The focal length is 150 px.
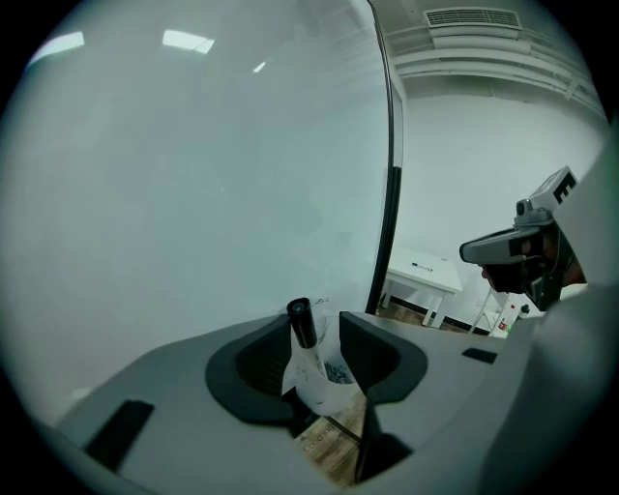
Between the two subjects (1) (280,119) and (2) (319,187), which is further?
(2) (319,187)

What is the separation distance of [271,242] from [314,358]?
0.10m

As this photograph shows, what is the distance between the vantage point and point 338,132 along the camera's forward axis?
0.11 meters

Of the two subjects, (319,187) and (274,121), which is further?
(319,187)

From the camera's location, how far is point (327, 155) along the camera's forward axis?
0.351 ft

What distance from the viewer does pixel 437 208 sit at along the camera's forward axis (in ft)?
3.96

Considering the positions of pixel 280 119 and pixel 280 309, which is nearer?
pixel 280 119

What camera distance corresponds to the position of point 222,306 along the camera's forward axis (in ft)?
0.24

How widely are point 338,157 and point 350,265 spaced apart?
0.400 ft

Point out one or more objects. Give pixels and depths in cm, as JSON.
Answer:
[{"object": "black cap", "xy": [303, 324], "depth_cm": 9.5}, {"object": "large glossy whiteboard", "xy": [194, 183], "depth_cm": 5.2}]

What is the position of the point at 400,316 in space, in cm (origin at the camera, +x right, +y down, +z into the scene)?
(103.5, 81.8, 144.1)

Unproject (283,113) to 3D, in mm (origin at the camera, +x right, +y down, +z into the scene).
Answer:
(-17, -83, 71)

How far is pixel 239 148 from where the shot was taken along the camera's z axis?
62 mm

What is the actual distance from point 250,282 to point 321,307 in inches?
3.69

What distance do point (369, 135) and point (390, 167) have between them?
86mm

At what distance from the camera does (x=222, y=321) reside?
0.249ft

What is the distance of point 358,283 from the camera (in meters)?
0.21

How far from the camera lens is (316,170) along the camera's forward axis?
0.338 feet
